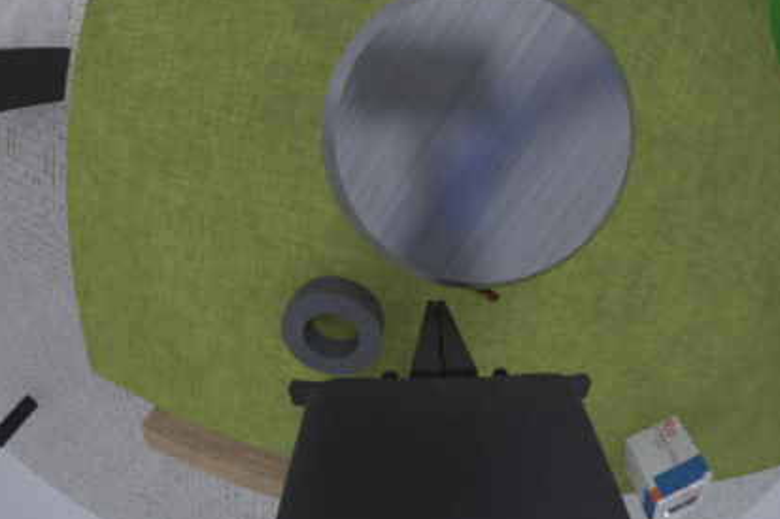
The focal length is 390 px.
so is the roll of tape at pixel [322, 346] left of the tool tip or what
True or false? Answer: true
move needed by the fingertips to reach the can, gripper frame
I need it in inches. A rough figure will do. Answer: Should be 0 inches to the right, 3 inches up and 2 inches back.
Tool tip moves 3 inches along its heading. Still short of the spot at pixel [714, 100] afterwards? True or false? Answer: false
What is the box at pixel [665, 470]'s position relative to the fingertips, in the tool frame in inches? A rough figure will do. Answer: Roughly 7 inches to the right, 7 inches down and 1 inch back.
Which way should the end effector shift to line up with the spot at pixel [252, 325], left or right? Answer: Left, judging by the image.
Which direction and how far sideways to align the fingertips with the spot at pixel [714, 100] in inches? A rough figure will do. Answer: From here, 7 inches to the right.
Which way is the spot at pixel [259, 208] from the fingertips, left or right, and how far in inches? A rough figure will do. Answer: Looks like 4 inches to the left.
In the approach direction, what's the distance between the fingertips and the spot at pixel [252, 325] in inches? A rough figure will do. Answer: Still 2 inches.
